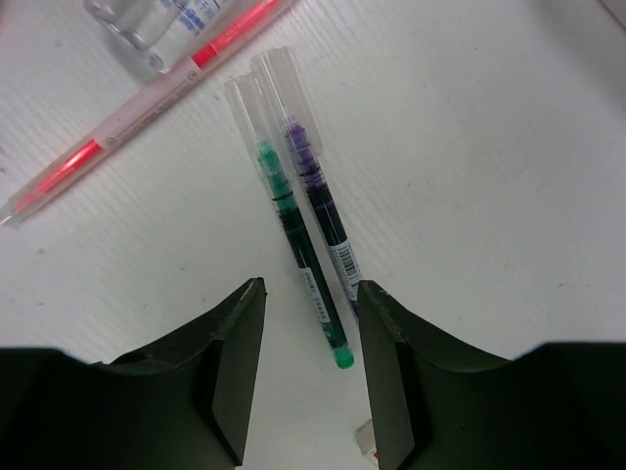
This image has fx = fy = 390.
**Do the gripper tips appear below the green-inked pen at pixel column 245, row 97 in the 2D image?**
Yes.

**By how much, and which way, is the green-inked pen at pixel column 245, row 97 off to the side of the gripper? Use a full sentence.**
The lateral shift required before the jaws line up with the green-inked pen is 2.6 cm left.

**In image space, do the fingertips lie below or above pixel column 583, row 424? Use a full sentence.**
In the picture, the fingertips are above pixel column 583, row 424.

